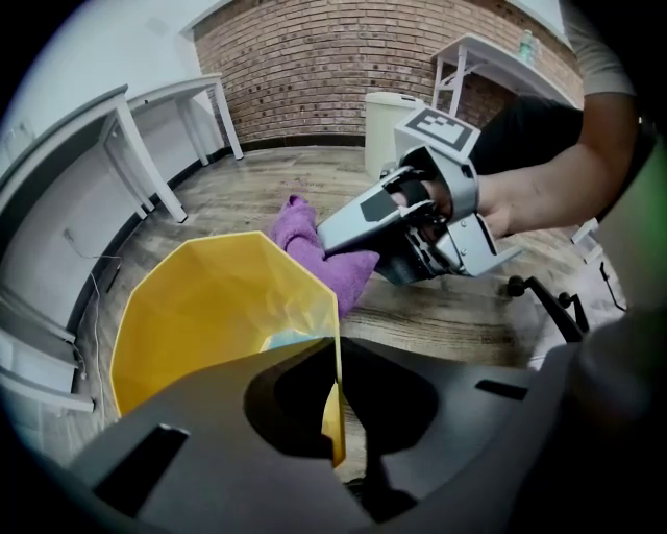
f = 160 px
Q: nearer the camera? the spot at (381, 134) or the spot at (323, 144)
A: The spot at (381, 134).
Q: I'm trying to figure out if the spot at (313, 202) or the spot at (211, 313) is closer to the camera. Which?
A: The spot at (211, 313).
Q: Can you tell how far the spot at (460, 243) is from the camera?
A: 103 mm.
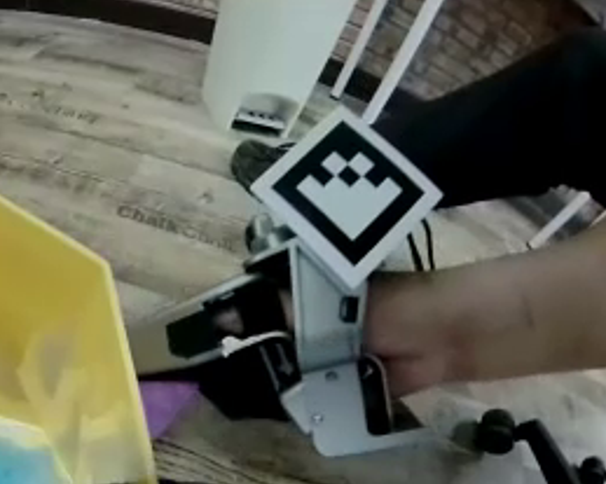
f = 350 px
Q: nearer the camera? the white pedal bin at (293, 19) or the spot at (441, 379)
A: The spot at (441, 379).
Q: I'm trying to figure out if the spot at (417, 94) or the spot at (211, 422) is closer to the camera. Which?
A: The spot at (211, 422).
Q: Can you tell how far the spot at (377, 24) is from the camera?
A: 1233 mm.
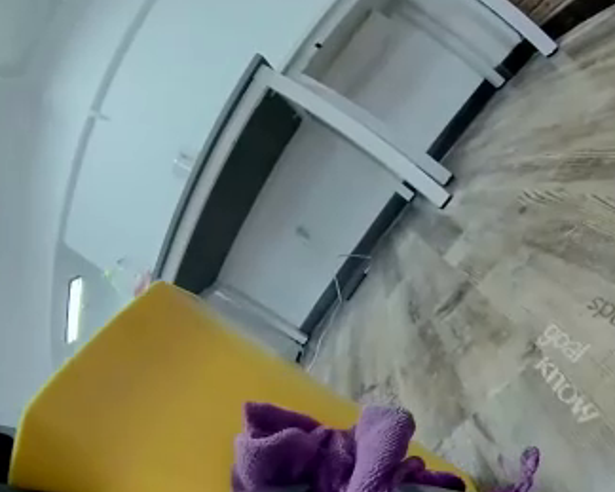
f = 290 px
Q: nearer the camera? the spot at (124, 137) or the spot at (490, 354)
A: The spot at (490, 354).
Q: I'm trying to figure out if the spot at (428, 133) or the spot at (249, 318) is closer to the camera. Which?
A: The spot at (428, 133).
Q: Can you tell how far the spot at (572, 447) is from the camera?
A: 115 mm.
